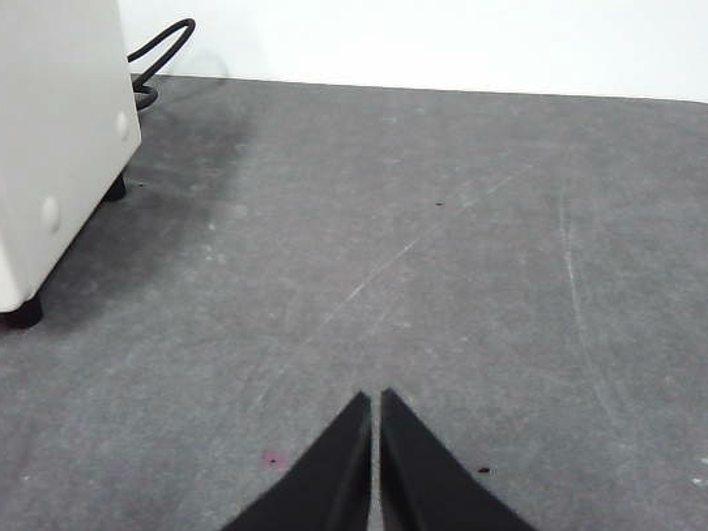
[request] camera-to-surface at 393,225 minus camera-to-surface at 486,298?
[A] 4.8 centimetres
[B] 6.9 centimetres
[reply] B
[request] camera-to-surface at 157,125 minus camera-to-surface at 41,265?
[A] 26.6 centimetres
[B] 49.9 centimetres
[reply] A
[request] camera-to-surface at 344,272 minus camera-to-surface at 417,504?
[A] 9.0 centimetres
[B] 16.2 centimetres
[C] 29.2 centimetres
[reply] C
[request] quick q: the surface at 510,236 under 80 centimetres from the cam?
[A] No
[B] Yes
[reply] B
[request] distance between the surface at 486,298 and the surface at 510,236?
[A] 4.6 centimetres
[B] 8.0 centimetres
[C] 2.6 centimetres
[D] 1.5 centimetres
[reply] B
